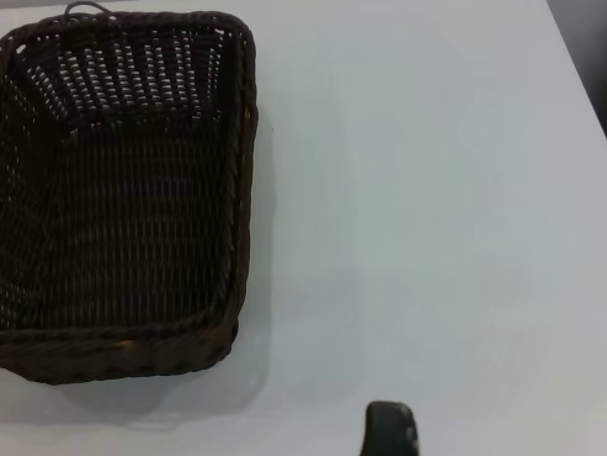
Q: Which one is closer to the lens, the surface at (361, 266) or the surface at (291, 91), in this image?
A: the surface at (361, 266)
B: the surface at (291, 91)
A: A
Q: Tell me how far into the scene the surface at (357, 62) sits, measured from the camera.
A: 121.1 centimeters
B: 69.2 centimeters
C: 212.0 centimeters
A: B
Q: distance from the surface at (181, 228) to the black basket at (96, 192)?
A: 2.7 centimeters
B: 4.7 centimeters
C: 8.0 centimeters
A: C
Q: distance from the surface at (397, 318) to the surface at (209, 227)?
A: 11.2 centimeters
B: 5.3 centimeters
C: 7.7 centimeters
D: 16.2 centimeters
A: D
Q: What distance separates the surface at (397, 318) from the camera?
A: 53.4 centimeters
B: 83.8 centimeters
C: 34.0 centimeters
D: 21.7 centimeters
A: A
Q: How far into the scene is the black basket at (96, 192), counting from the camera?
A: 123.2 centimeters
B: 14.7 centimeters
C: 29.9 centimeters
D: 60.7 centimeters
A: D
Q: Depth reading at the surface at (209, 227)?
A: 112.0 centimeters
B: 58.4 centimeters
A: B
Q: Depth of the surface at (581, 11) from the viewer?
A: 81.9 centimeters
B: 45.5 centimeters
A: A
